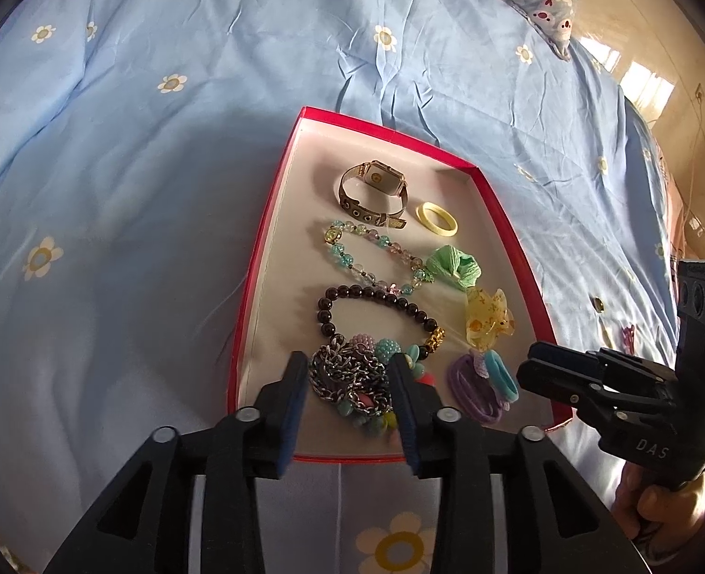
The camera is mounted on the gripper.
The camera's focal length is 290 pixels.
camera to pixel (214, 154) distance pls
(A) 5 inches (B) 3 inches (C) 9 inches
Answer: C
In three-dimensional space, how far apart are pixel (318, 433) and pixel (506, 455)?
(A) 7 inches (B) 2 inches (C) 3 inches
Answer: C
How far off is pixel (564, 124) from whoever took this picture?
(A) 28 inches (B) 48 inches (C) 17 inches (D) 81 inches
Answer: C
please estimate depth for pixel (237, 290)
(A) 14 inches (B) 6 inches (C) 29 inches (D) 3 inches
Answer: B
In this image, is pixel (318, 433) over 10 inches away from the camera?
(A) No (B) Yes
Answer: A
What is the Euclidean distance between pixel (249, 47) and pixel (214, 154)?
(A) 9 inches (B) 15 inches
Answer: A
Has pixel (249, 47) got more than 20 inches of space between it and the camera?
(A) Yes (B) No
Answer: B
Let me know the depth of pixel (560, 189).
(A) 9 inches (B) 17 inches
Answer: B
